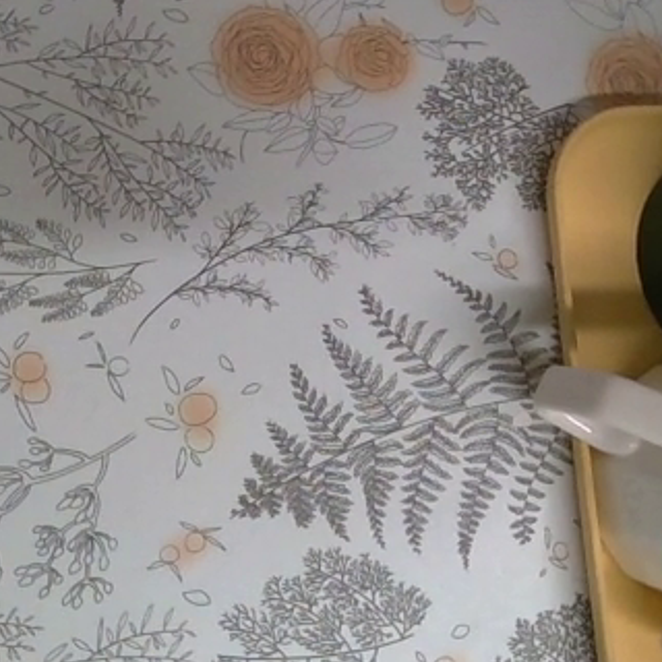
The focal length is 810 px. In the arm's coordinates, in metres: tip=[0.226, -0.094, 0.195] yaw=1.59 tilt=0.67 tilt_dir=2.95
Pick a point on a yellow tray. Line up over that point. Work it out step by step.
Yellow tray: pixel (615, 154)
Spot straight below the gripper: (178, 449)
Offset right in the picture ≈ 0.164 m
Offset up in the picture ≈ 0.104 m
Picture right, in the arm's axes = (cos(yaw), sin(yaw)) = (cos(1.59), sin(1.59)) = (-0.019, 1.000)
Picture up, in the arm's axes = (-sin(yaw), cos(yaw)) = (-1.000, -0.019)
Move = offset right · picture right + offset up · picture up = 0.164 · (-0.019, 1.000) + 0.104 · (-1.000, -0.019) = (-0.107, 0.162) m
New position = tip + move = (0.226, -0.094) + (-0.107, 0.162) = (0.119, 0.068) m
Length of the move = √((-0.107)² + 0.162²) = 0.194 m
Already lined up (within 0.02 m)? 0.194 ≥ 0.02, so no
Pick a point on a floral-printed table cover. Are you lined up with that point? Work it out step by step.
Floral-printed table cover: pixel (77, 110)
Spot straight below the gripper: (178, 449)
Offset right in the picture ≈ -0.036 m
Offset up in the picture ≈ 0.117 m
Picture right, in the arm's axes = (cos(yaw), sin(yaw)) = (cos(1.59), sin(1.59)) = (-0.019, 1.000)
Picture up, in the arm's axes = (-sin(yaw), cos(yaw)) = (-1.000, -0.019)
Move = offset right · picture right + offset up · picture up = -0.036 · (-0.019, 1.000) + 0.117 · (-1.000, -0.019) = (-0.116, -0.038) m
New position = tip + move = (0.226, -0.094) + (-0.116, -0.038) = (0.110, -0.132) m
Length of the move = √((-0.116)² + (-0.038)²) = 0.122 m
Lined up (within 0.02 m)? 0.122 ≥ 0.02, so no
